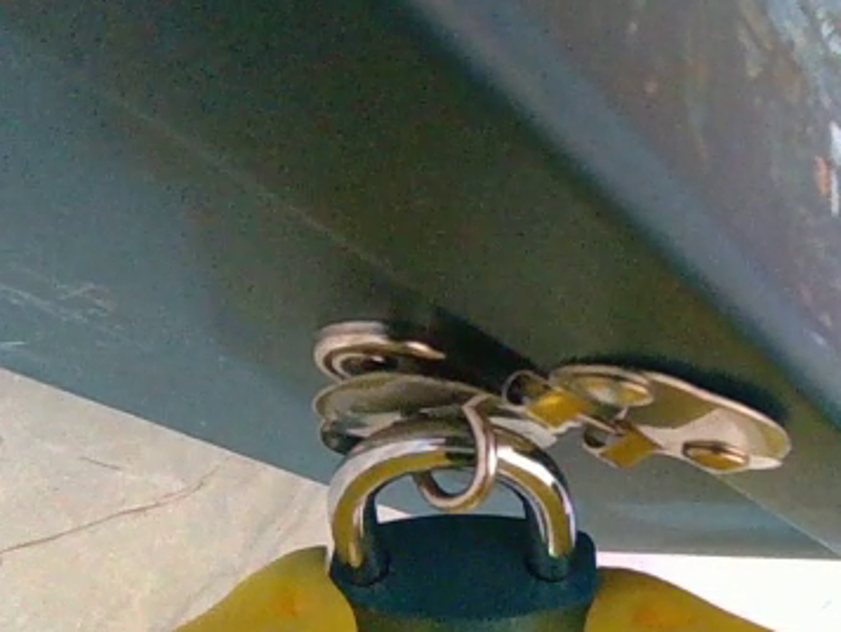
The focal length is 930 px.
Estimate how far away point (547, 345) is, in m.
0.066
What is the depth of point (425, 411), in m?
0.081
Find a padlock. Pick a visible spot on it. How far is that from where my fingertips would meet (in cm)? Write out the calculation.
Where the fingertips would meet: pixel (477, 622), depth ≈ 9.3 cm
Padlock: pixel (469, 604), depth ≈ 8.0 cm
Ahead = object depth - fingertip depth = 8.0 - 9.3 = -1.3 cm
Right of the fingertips ≈ -0.1 cm
Down from the fingertips ≈ -0.6 cm
Straight-line distance = sqrt(ahead^2 + right^2 + down^2) = sqrt((-1.3)^2 + (-0.1)^2 + (-0.6)^2) = 1.4 cm
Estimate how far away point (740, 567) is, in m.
0.312
